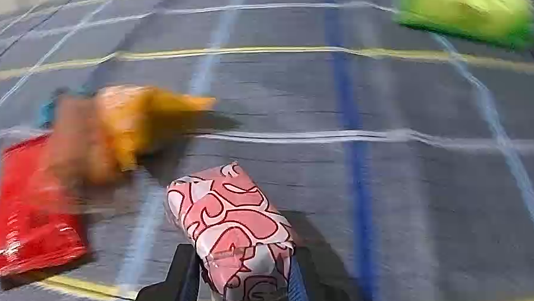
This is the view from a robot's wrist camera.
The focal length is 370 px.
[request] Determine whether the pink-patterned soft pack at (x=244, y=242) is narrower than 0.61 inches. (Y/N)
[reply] N.
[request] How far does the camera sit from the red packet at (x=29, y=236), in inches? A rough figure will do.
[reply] 6 inches.
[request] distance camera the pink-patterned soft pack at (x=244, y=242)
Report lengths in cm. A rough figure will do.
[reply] 11 centimeters.
